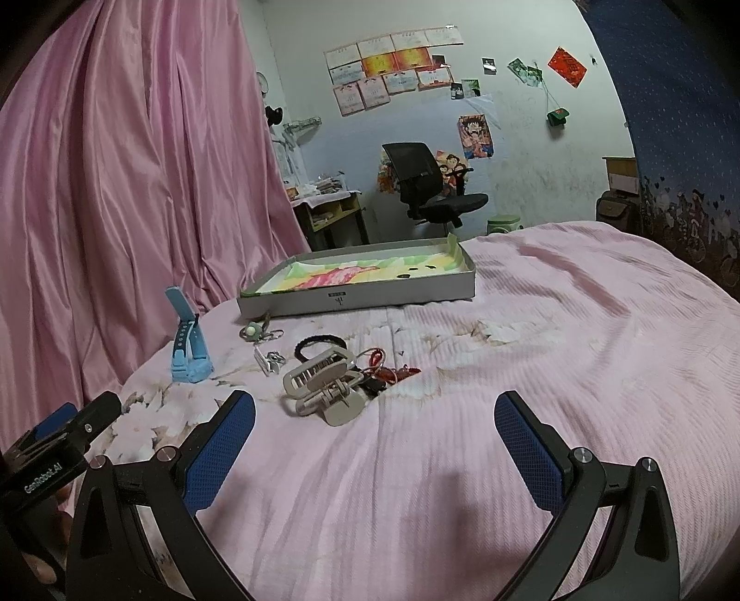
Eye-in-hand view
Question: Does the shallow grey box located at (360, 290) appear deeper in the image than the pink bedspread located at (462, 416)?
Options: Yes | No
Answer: Yes

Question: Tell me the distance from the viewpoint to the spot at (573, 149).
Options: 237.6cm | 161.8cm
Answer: 161.8cm

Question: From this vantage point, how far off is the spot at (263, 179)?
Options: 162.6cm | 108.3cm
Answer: 108.3cm

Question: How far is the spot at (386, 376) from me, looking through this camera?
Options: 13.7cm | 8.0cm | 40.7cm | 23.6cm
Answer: 23.6cm

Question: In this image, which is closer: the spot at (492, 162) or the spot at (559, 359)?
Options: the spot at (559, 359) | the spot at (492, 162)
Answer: the spot at (559, 359)

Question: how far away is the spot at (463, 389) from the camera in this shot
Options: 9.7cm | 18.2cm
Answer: 18.2cm

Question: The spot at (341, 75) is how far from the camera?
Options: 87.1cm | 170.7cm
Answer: 170.7cm

